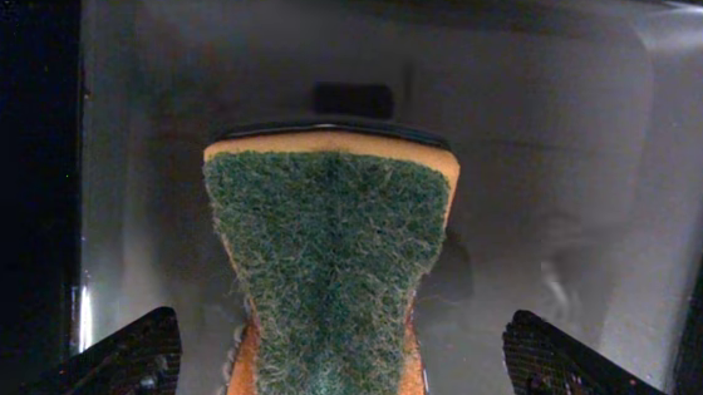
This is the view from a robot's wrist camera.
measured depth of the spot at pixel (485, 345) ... 12.1 centimetres
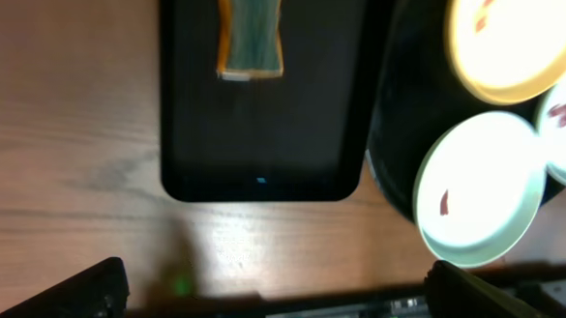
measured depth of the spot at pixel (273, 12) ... 24.8 centimetres
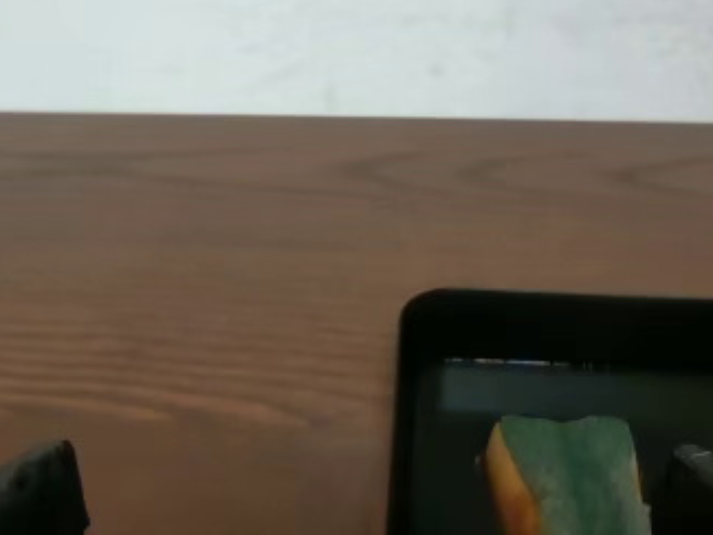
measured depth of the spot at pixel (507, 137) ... 56.5 centimetres
